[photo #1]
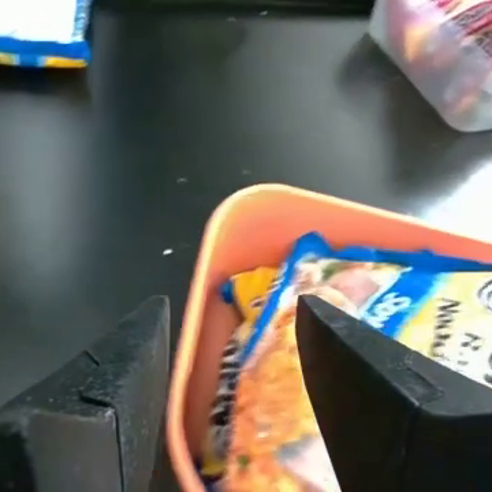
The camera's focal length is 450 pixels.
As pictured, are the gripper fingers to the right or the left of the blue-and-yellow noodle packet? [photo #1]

Right

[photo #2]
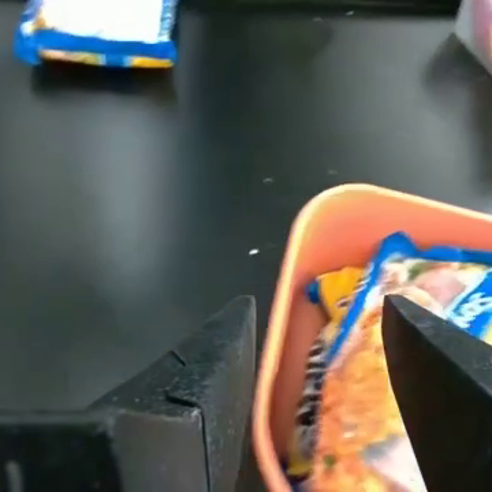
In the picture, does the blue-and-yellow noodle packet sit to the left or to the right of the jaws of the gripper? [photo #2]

Left

